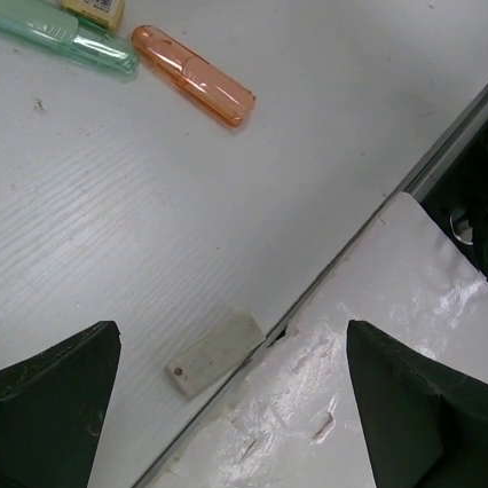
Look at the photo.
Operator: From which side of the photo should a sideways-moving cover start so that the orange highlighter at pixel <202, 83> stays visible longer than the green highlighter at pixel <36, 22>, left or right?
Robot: left
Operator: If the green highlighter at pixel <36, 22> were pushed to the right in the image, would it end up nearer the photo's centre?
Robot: yes
